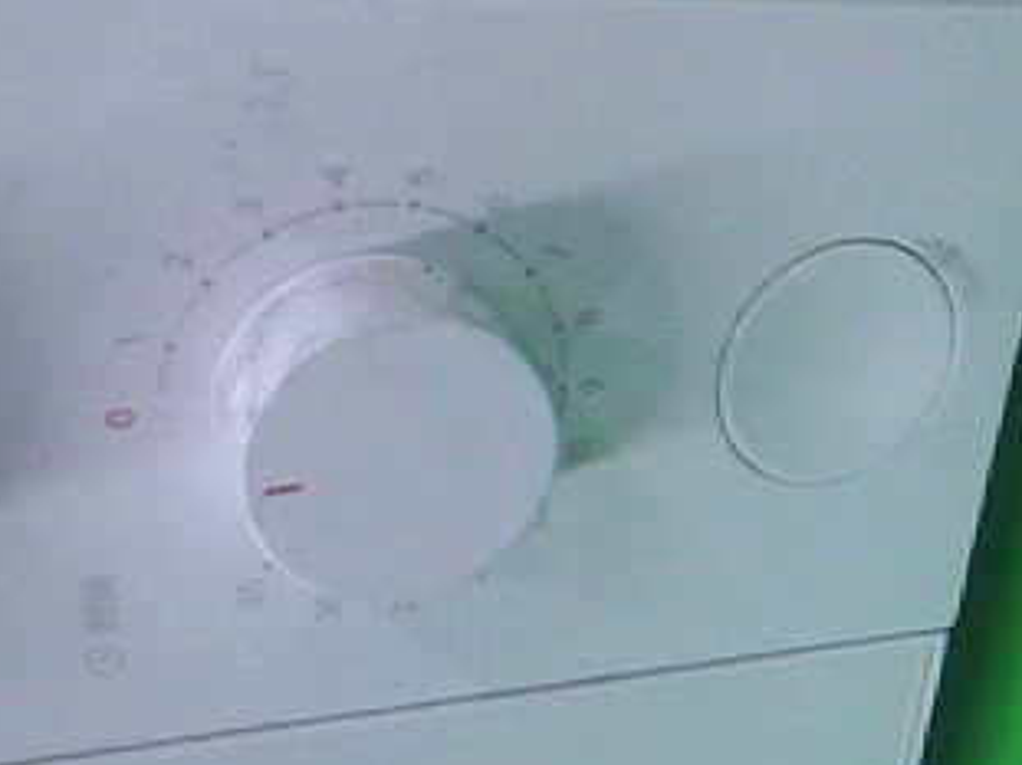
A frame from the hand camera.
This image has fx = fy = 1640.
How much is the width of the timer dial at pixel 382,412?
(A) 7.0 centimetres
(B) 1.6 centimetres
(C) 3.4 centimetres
C
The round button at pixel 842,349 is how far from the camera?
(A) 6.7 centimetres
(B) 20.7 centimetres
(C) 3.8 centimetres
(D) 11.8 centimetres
B
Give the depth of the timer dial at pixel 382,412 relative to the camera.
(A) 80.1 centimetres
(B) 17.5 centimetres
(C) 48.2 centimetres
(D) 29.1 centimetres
B
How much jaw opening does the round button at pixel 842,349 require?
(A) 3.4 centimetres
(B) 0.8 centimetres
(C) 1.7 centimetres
A
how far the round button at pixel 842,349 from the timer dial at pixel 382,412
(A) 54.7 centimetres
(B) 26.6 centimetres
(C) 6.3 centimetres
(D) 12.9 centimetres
C
